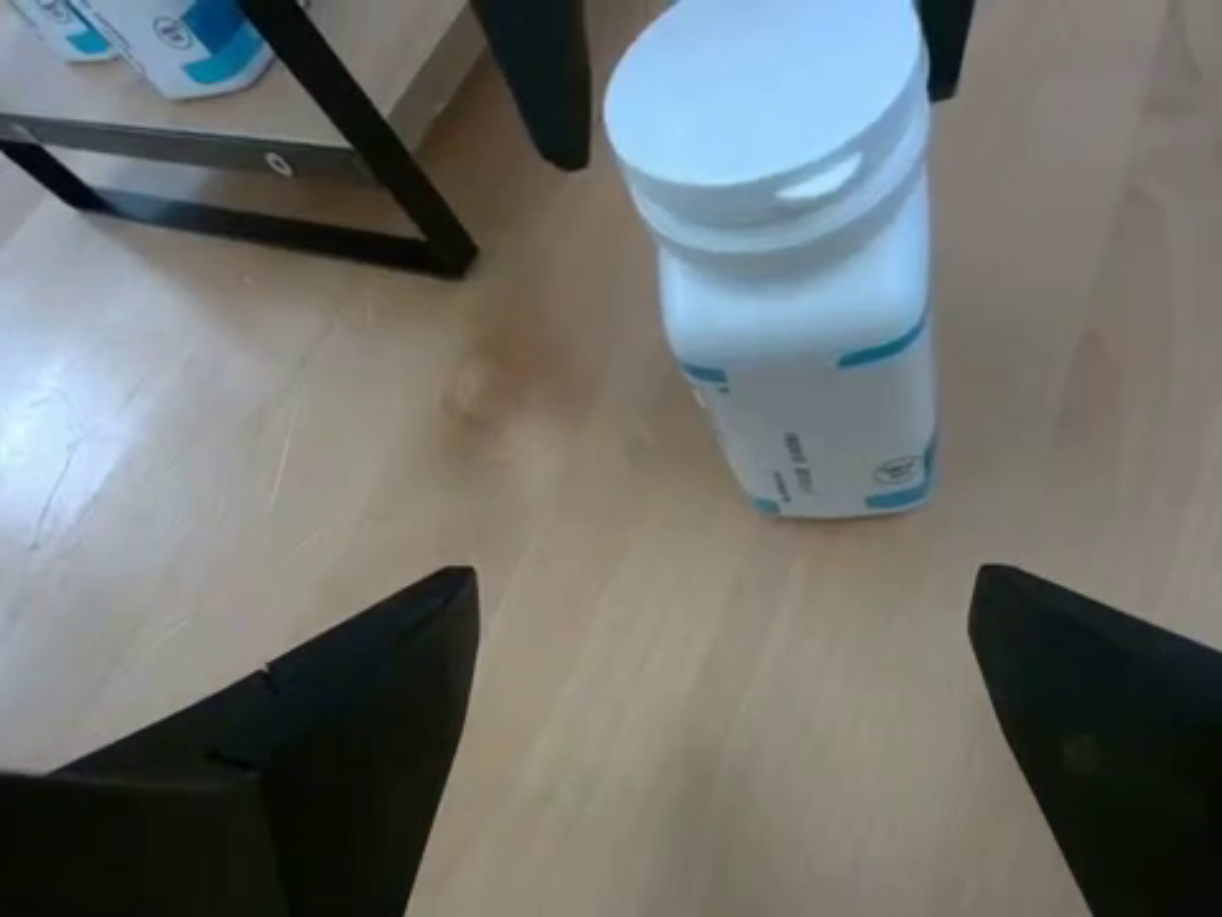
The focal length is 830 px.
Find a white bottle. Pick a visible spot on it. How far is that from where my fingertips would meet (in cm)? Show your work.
Where the fingertips would meet: at (720, 611), depth ≈ 11.0 cm
White bottle: at (770, 100), depth ≈ 9.7 cm
Ahead = object depth − fingertip depth = 9.7 − 11.0 = -1.3 cm
Right of the fingertips ≈ 0.5 cm
Down from the fingertips ≈ -6.2 cm
Straight-line distance = √(ahead² + right² + down²) = √((-1.3)² + 0.5² + (-6.2)²) = 6.4 cm
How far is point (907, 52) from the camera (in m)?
0.09
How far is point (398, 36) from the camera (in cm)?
20.6
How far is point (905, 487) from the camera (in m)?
0.14
